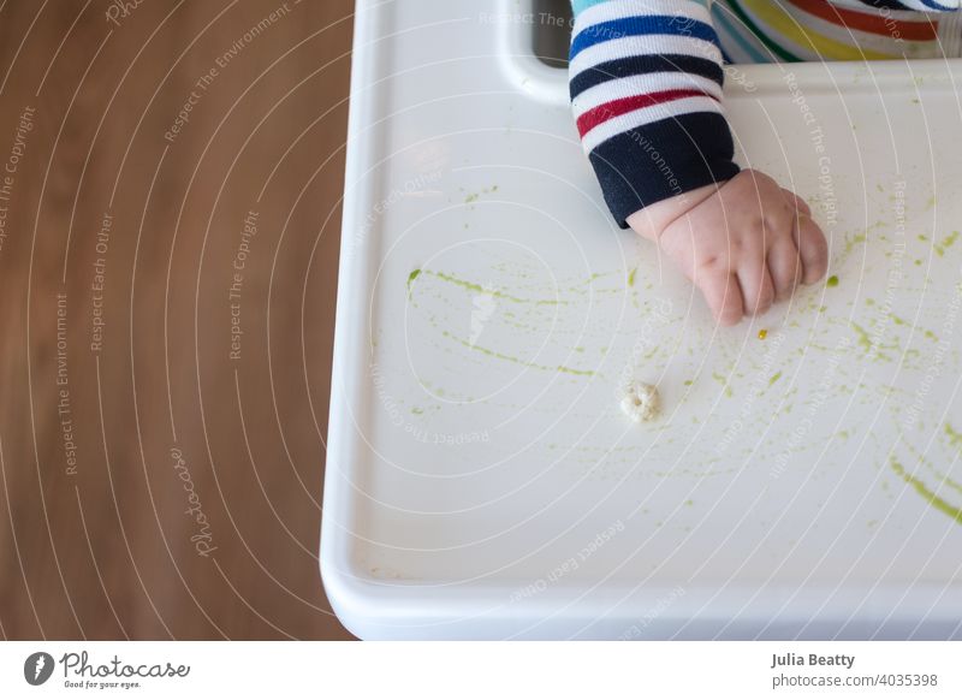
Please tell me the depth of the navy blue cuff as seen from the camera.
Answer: around 638 millimetres
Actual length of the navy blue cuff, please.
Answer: around 62 millimetres
